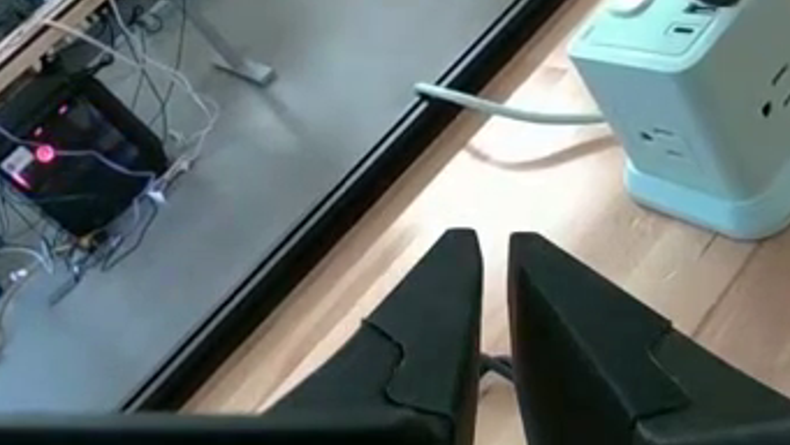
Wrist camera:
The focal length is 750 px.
The gap between the jaw tips and the white power strip at (735, 126) is about 19.3 cm.
